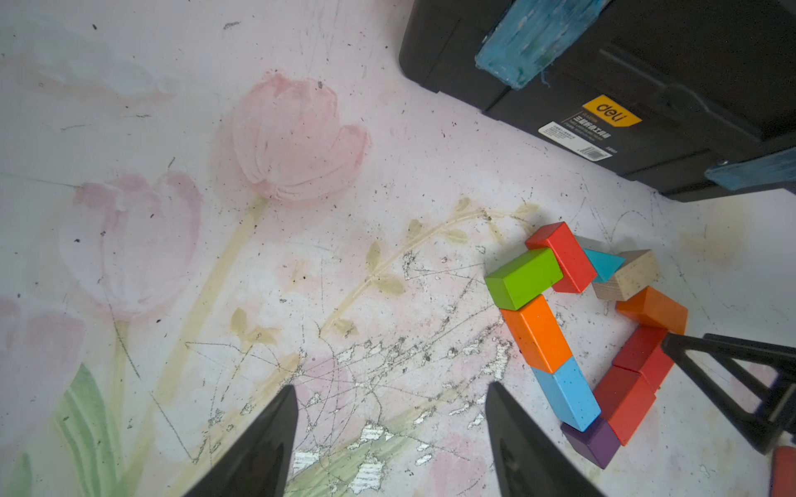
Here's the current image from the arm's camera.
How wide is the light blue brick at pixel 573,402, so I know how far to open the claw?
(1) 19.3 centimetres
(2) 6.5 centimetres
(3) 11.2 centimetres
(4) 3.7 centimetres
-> (4) 3.7 centimetres
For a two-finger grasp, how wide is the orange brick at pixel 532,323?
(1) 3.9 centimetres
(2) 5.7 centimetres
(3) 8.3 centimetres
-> (1) 3.9 centimetres
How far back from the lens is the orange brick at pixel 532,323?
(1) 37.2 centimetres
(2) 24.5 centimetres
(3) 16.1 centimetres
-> (2) 24.5 centimetres
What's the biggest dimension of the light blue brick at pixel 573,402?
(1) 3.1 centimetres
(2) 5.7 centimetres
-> (2) 5.7 centimetres
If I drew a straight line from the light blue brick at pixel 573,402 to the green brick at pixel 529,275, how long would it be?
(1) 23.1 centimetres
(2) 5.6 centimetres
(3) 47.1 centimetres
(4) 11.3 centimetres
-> (4) 11.3 centimetres
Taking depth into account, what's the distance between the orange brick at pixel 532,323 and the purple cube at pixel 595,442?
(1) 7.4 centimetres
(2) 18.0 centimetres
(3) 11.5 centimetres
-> (3) 11.5 centimetres
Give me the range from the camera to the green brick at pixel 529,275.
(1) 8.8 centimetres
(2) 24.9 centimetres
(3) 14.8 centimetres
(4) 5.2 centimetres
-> (2) 24.9 centimetres
